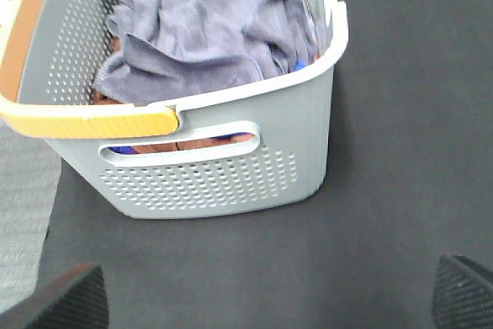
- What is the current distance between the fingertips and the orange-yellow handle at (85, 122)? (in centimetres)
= 20.6
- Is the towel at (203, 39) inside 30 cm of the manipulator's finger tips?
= no
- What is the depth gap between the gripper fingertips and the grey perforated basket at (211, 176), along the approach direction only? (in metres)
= 0.234
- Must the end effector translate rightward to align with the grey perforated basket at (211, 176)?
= no
